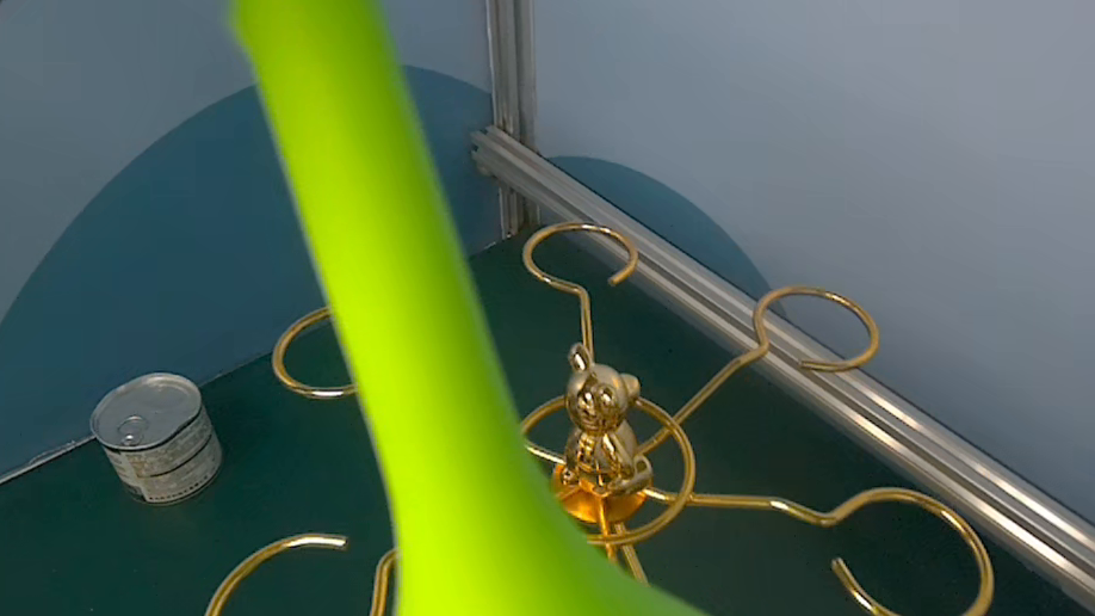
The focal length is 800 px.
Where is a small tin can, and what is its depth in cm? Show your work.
Pixel: (150, 425)
Opposite edges: (131, 381), (188, 496)
Size in pixels = sqrt((188 - 131)^2 + (496 - 381)^2) = 128 px
Real size ≈ 9.5 cm
Depth = focal length * real size / size in pixels = 800 * 9.5 / 128 = 59.4 cm
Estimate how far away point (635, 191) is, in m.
0.80
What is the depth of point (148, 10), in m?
0.60
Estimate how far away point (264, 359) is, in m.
0.74
